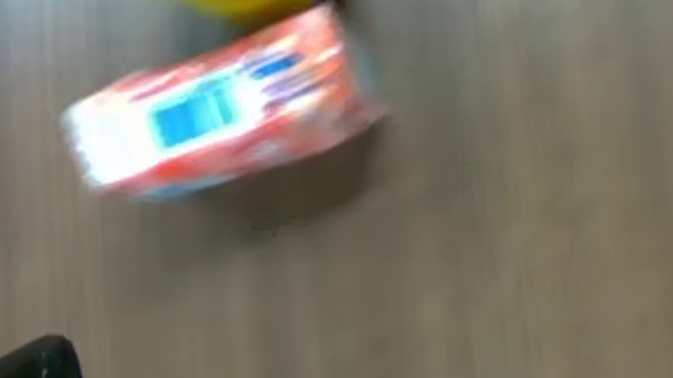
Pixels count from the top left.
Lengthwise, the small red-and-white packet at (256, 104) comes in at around 8 centimetres.
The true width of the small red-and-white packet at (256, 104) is 3 centimetres.
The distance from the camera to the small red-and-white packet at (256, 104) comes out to 20 centimetres.
